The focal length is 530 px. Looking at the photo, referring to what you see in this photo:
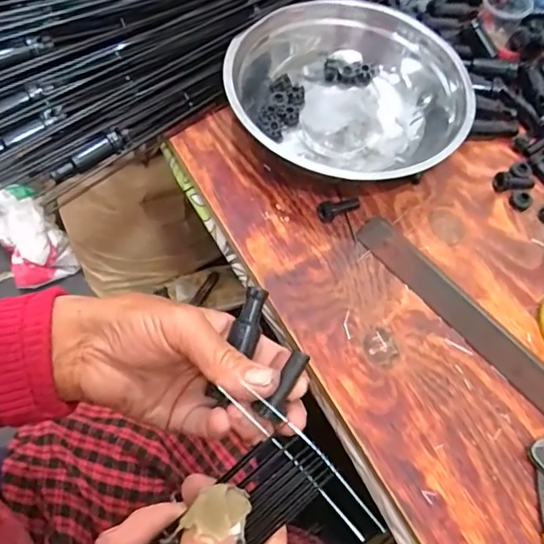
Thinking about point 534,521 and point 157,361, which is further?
point 534,521

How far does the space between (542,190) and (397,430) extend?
286 mm

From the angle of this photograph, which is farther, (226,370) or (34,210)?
(34,210)

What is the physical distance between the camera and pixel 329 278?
1.468ft

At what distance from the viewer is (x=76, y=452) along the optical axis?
49.2 cm

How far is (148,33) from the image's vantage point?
49.5cm

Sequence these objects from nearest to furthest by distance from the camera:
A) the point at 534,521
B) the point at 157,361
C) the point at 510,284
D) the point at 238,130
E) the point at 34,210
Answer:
the point at 157,361 < the point at 534,521 < the point at 510,284 < the point at 238,130 < the point at 34,210

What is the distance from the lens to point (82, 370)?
288 millimetres

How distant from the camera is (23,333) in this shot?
29.0 cm

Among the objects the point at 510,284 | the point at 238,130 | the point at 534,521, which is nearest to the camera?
the point at 534,521

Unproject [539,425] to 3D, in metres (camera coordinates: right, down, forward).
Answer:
(0.205, 0.117, 0.406)

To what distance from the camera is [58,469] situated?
0.473 m

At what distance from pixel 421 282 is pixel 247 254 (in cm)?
14.9

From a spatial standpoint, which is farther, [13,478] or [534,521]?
[13,478]

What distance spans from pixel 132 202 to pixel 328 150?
553 mm

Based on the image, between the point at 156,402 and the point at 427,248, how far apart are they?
0.923 ft

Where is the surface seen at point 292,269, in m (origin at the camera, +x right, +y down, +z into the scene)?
(0.017, -0.002, 0.450)

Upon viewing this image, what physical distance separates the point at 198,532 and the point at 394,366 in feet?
0.731

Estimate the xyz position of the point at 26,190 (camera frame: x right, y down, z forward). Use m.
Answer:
(-0.572, -0.189, 1.229)

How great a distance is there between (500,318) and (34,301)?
14.13 inches

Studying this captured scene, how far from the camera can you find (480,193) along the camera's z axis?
20.12 inches

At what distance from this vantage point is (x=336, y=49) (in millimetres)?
549

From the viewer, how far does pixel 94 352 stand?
0.286m
